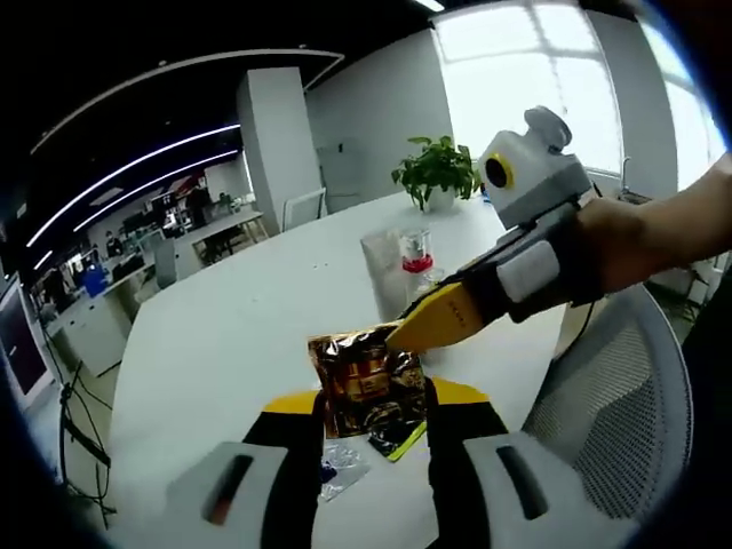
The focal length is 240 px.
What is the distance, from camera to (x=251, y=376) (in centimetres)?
33.7

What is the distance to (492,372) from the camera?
10.78 inches

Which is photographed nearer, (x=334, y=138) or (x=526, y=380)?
(x=526, y=380)

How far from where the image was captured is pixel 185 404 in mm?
277

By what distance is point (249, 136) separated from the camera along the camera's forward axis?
2.374 m

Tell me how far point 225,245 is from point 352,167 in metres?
2.119

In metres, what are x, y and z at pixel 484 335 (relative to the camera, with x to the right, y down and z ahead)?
(0.177, 0.096, 0.338)

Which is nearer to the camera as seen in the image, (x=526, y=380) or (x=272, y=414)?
(x=272, y=414)

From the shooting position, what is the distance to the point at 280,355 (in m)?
0.378

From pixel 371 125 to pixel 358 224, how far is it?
7.865 feet

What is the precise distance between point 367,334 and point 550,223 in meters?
0.125

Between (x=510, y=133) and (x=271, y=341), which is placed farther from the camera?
(x=271, y=341)

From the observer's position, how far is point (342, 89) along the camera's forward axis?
2693 mm

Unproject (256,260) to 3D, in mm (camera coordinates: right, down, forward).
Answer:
(-442, -55, 865)

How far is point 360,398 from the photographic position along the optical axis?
4.60 inches

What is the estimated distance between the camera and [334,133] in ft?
10.383

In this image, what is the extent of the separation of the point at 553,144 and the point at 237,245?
11.794 ft

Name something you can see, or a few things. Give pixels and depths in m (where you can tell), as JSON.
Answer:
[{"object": "white bench", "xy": [217, 332], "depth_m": 0.464}, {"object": "small clear packet", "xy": [341, 467]}, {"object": "potted plant", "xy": [436, 172], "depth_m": 0.872}, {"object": "shiny gold-brown sachet", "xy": [368, 383], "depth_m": 0.122}]
